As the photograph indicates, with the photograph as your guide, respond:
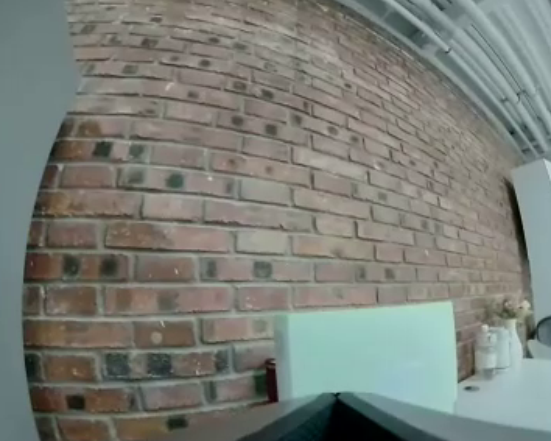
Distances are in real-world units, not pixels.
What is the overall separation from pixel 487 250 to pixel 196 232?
48.27 inches

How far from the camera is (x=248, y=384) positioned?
15.48 inches

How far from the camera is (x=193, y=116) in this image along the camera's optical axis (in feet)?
1.802

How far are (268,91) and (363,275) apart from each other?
56.2cm

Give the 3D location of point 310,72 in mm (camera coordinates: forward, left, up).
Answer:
(734, -95, 488)

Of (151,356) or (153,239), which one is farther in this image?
(153,239)

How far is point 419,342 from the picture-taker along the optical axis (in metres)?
0.206

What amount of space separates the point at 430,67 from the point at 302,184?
4.523 feet

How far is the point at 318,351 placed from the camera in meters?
0.177

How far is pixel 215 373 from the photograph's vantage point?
15.20 inches

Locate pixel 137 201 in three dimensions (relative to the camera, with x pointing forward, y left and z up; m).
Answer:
(0.454, 0.269, 0.044)

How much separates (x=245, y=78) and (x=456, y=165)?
0.975 meters

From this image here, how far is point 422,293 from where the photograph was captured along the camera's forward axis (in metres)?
0.608

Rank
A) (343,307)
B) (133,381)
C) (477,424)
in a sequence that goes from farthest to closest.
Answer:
(343,307)
(133,381)
(477,424)

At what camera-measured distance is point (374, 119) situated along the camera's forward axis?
0.772 metres

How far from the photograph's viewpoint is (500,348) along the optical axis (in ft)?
1.663

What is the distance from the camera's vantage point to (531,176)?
1.004 metres

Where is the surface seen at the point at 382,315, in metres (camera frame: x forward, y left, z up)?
(0.204, -0.105, -0.094)

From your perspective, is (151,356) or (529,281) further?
(529,281)

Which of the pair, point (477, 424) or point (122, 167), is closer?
point (477, 424)

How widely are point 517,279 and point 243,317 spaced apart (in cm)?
158.2

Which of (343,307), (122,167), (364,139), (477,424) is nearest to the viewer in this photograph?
(477,424)

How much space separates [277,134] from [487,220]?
1.130 m
